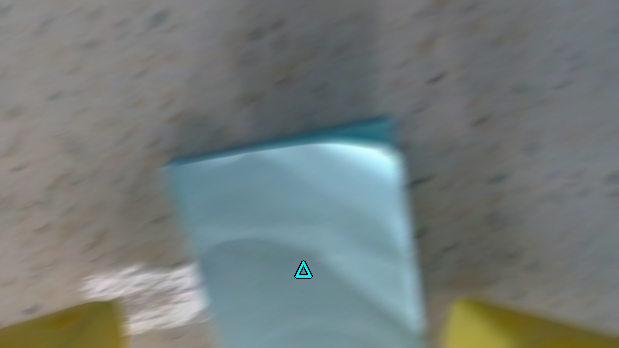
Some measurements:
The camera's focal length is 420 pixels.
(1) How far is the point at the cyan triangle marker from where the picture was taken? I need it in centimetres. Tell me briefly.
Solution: 10 centimetres, roughly.
